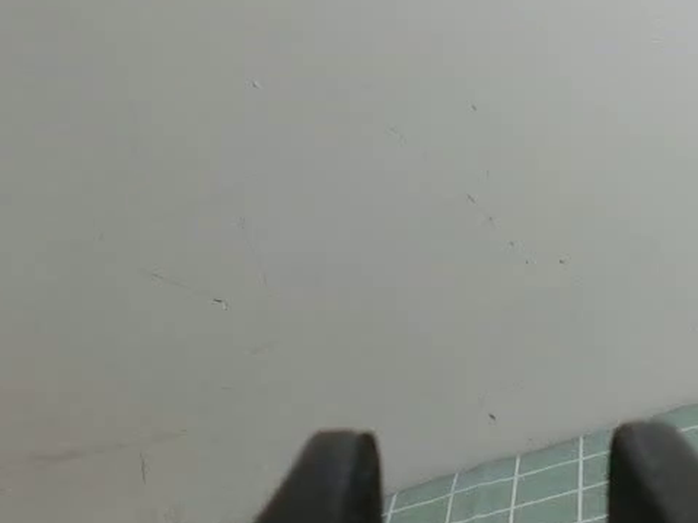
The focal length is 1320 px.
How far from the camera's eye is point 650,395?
0.942 m

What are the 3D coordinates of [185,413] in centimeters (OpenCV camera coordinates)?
(-11.9, 11.1, 99.3)

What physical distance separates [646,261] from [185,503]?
402 mm

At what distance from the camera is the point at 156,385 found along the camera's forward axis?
984 millimetres

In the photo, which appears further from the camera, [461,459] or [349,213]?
[461,459]

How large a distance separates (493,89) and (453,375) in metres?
0.224

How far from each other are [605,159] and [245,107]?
0.781 ft

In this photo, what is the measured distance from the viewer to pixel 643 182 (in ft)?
2.815

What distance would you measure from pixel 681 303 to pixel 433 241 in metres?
0.177

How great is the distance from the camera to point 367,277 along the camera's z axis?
918mm

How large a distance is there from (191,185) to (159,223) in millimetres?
38

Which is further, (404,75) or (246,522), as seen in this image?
(246,522)

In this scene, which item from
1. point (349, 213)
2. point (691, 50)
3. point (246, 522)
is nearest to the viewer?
point (691, 50)

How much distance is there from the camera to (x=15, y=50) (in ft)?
2.842

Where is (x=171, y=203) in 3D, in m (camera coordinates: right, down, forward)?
(-0.120, -0.040, 0.907)

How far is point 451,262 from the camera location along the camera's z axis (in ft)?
2.974

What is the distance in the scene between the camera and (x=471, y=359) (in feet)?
3.096

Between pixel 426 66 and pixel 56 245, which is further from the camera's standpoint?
pixel 56 245

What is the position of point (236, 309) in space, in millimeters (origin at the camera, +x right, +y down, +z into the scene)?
(-79, 34, 944)

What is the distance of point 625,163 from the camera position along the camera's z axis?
0.853 meters

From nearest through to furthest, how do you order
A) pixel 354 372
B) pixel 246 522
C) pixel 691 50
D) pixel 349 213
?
pixel 691 50 → pixel 349 213 → pixel 354 372 → pixel 246 522

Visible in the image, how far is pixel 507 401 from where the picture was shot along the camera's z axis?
958mm

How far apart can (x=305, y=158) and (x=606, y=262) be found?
0.217 m
